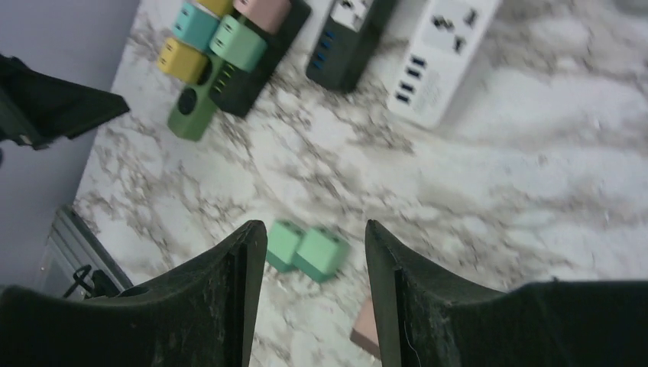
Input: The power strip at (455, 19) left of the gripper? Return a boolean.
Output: False
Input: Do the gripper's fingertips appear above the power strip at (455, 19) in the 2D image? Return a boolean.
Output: False
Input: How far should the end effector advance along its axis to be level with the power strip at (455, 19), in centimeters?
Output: 17.4
